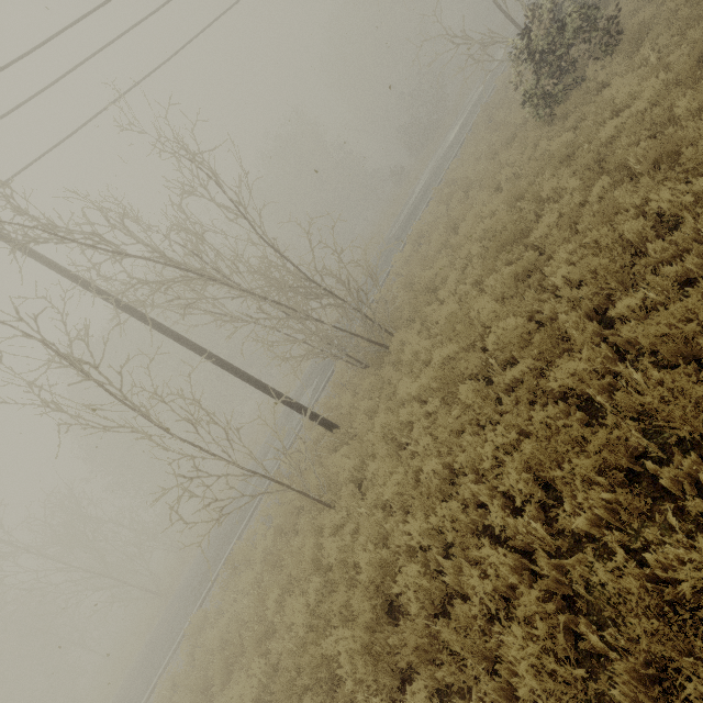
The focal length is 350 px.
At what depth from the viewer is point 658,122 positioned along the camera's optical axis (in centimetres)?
589

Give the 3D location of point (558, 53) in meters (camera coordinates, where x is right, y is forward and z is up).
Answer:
(5.44, 9.24, 7.84)

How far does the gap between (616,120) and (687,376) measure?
6.18 m

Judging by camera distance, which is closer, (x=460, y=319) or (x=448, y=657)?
(x=448, y=657)

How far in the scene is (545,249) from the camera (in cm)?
696

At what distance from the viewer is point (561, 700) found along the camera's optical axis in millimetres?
2961

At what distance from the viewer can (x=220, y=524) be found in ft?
24.7

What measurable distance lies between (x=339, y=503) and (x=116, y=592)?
27.2 m

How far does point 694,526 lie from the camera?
9.90ft

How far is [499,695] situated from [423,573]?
1.86 metres

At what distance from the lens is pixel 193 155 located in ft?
25.2

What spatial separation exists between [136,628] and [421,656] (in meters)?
29.5

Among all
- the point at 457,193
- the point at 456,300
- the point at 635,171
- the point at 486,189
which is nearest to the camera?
the point at 635,171

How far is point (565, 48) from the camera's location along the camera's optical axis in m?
9.09

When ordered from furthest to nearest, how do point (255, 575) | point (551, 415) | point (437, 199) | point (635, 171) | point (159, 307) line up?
point (437, 199) → point (159, 307) → point (255, 575) → point (635, 171) → point (551, 415)

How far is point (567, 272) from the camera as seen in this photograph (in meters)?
5.96

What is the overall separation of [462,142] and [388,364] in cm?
1744

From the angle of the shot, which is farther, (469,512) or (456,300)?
(456,300)

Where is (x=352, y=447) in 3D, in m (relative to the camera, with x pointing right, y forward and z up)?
(0.01, 9.30, -2.54)

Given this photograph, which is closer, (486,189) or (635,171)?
(635,171)

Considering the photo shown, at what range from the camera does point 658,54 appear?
7.31m

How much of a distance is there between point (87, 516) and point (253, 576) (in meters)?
21.2

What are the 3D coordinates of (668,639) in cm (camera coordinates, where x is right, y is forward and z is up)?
(241, 267, -219)
